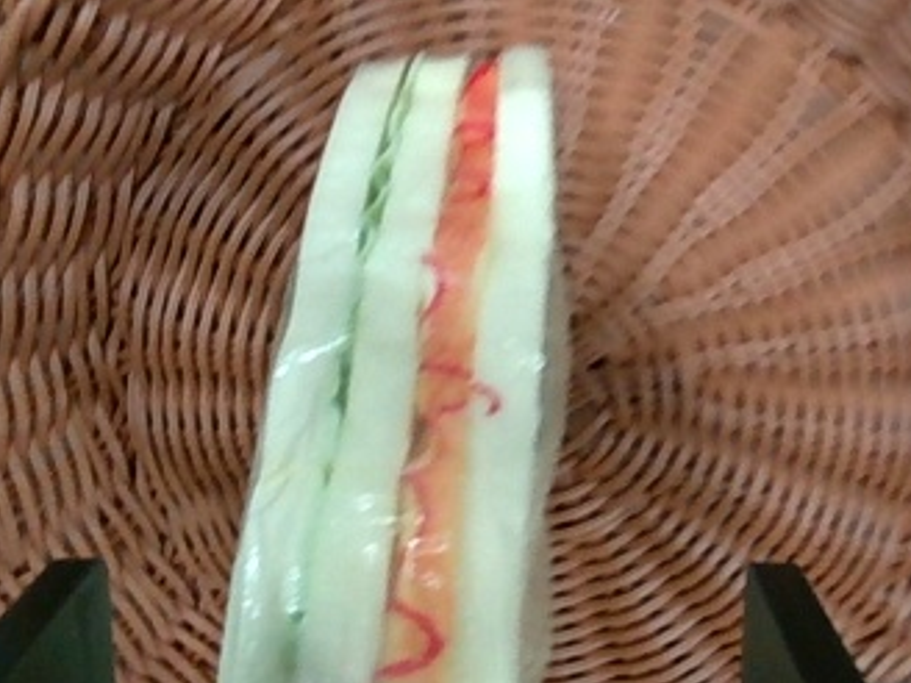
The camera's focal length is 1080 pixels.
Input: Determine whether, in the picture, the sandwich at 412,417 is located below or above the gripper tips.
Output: above
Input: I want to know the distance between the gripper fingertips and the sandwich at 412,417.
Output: around 3.4 cm
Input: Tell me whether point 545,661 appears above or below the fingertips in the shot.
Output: below
